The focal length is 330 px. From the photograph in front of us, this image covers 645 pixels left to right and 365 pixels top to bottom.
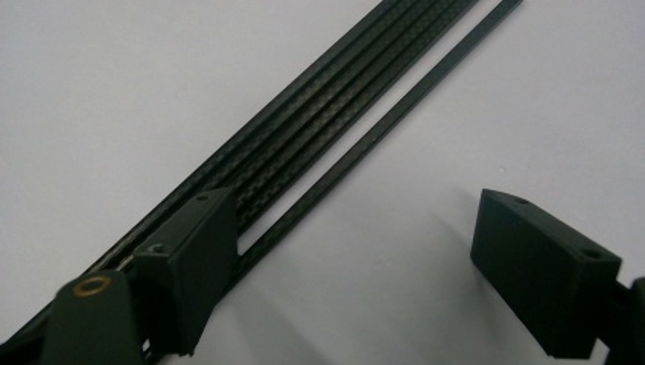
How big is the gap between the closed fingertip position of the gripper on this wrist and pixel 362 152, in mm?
20

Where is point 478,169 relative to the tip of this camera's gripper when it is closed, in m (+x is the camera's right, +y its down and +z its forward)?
(0.047, -0.011, 0.005)

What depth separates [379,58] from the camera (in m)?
0.135

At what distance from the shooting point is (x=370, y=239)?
4.22 inches

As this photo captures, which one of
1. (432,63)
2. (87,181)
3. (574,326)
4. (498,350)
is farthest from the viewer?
(432,63)

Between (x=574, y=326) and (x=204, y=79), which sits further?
(x=204, y=79)

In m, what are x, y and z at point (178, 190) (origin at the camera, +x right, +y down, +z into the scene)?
(-0.048, 0.003, 0.110)

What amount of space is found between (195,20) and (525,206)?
149mm

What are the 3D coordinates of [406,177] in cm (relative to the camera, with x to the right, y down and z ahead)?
(3.0, -0.2, 11.6)

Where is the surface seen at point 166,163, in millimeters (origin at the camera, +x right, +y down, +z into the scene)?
(-56, -7, 118)

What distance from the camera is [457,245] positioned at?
10.7 cm

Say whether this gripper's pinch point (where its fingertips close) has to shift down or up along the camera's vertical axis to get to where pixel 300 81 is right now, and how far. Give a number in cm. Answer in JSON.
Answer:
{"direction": "up", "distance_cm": 4.6}

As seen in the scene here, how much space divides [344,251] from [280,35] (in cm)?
9.8

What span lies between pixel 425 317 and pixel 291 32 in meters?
0.124

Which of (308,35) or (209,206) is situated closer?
(209,206)

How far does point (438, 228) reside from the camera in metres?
0.109

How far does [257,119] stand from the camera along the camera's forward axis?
0.122 metres

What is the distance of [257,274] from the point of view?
10.3 centimetres

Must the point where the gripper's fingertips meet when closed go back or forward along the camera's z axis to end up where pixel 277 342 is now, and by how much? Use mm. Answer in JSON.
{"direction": "back", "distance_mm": 17}

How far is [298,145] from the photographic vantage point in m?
0.118

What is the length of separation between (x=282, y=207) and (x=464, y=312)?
0.065 m

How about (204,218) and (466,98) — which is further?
(466,98)

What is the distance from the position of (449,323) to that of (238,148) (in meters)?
0.089

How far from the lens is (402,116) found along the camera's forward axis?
0.416 feet

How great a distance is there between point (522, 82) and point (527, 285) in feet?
0.317

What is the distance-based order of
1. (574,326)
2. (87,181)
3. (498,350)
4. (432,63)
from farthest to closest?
(432,63), (87,181), (498,350), (574,326)

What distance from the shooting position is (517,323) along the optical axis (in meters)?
0.097
